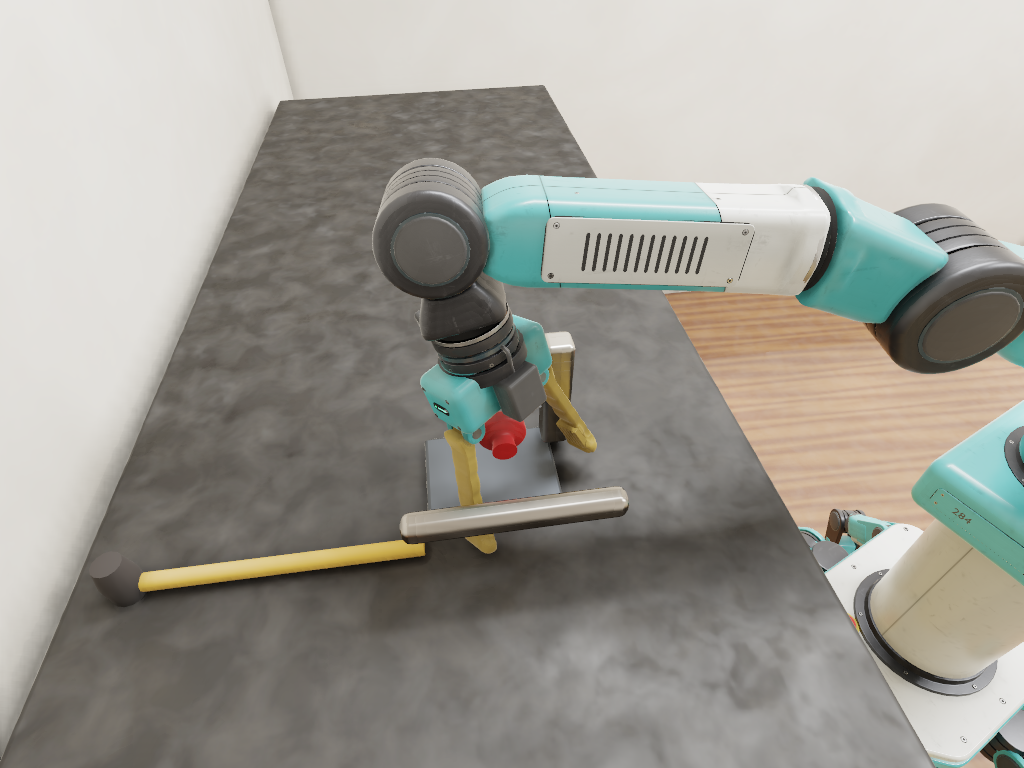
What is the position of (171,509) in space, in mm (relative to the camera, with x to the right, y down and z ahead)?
(-331, 122, 562)

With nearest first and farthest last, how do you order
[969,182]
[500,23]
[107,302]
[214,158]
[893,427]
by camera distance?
1. [107,302]
2. [214,158]
3. [500,23]
4. [893,427]
5. [969,182]

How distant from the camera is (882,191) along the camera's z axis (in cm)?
215.6

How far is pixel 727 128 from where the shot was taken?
190.3cm

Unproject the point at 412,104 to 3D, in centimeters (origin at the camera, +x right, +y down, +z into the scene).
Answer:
(-23.7, -66.5, 137.4)

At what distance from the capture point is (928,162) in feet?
6.887

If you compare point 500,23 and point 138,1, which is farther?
point 500,23

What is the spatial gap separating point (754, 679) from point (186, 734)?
426mm

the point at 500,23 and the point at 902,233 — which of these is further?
the point at 500,23

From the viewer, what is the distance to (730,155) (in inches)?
77.55

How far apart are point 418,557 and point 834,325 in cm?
214.7

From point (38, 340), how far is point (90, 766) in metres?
0.360

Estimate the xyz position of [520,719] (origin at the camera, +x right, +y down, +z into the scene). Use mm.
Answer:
(6, 248, 427)

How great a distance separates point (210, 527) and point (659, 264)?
1.540 ft

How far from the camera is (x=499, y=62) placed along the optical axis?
166.9 cm

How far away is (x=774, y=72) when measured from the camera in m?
1.800

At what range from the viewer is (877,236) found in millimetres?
374

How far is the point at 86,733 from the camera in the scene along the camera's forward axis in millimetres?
423

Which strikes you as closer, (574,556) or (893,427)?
(574,556)

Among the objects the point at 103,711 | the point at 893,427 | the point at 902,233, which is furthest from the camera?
the point at 893,427

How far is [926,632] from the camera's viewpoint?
844mm

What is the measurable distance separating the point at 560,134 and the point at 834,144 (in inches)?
51.32

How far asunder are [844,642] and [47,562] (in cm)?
68.1
